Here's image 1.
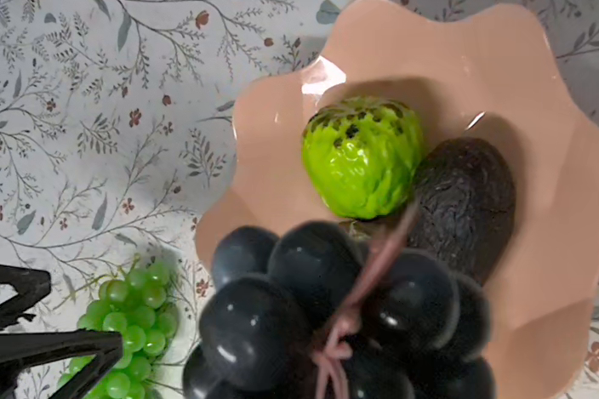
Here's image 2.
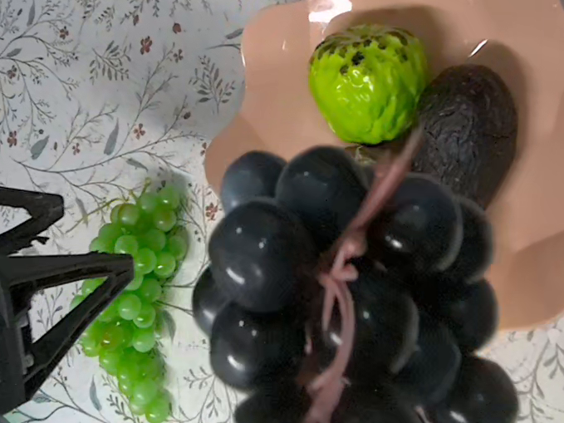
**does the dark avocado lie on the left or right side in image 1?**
right

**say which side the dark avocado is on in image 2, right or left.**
right

